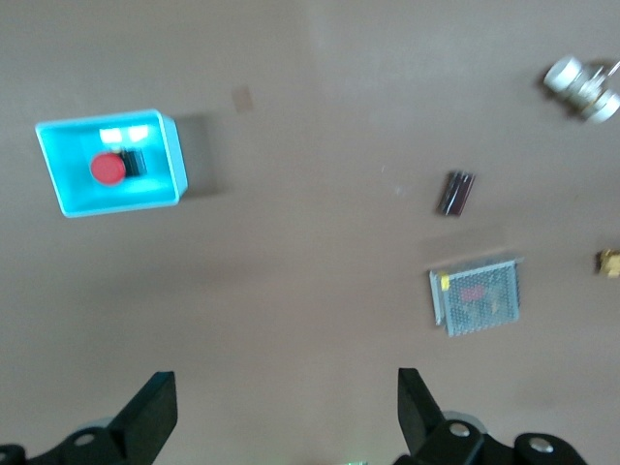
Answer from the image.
How far do you have to raise or lower the gripper, in its own frame, to point straight at the cyan box at (59, 185)? Answer in millimetres. Tell me briefly.
=> Estimate: 99 millimeters up.
Distance of the red button at (108, 170) from the gripper fingertips? Answer in millimetres. Tell me briefly.
=> Roughly 381 millimeters.
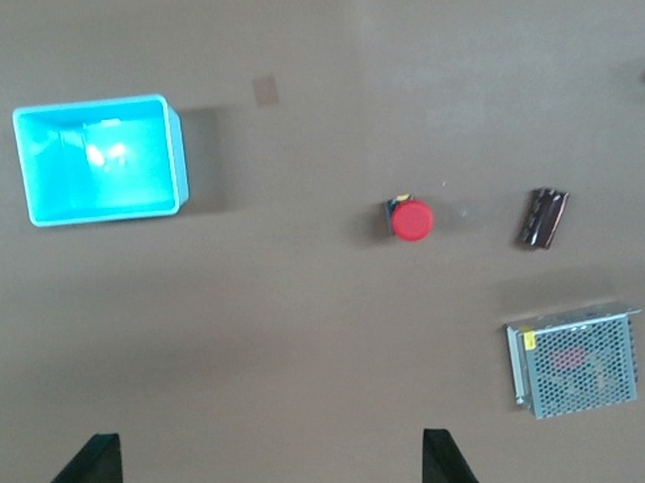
How far do you have to raise or lower the gripper, in its own frame, to point straight at the red button? Answer in millimetres. Tell me briefly.
=> Estimate: 63 millimeters up.
